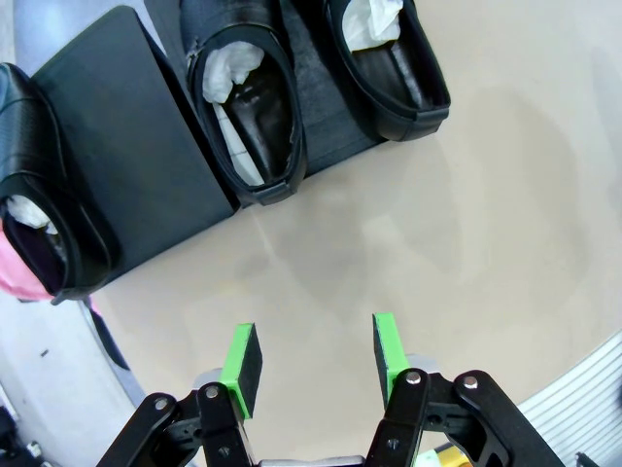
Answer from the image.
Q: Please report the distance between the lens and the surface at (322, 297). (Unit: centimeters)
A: 39.2
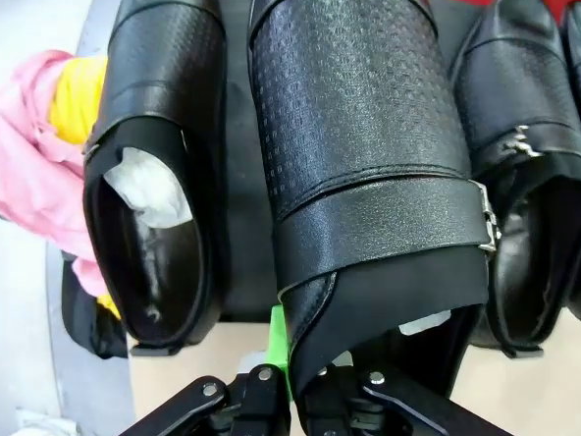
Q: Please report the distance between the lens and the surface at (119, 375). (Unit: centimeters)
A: 116.1
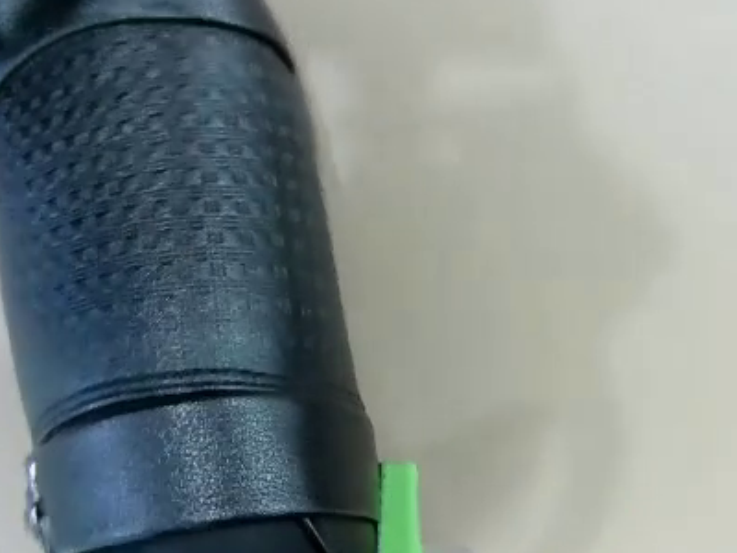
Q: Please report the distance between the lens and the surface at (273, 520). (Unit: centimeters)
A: 10.2
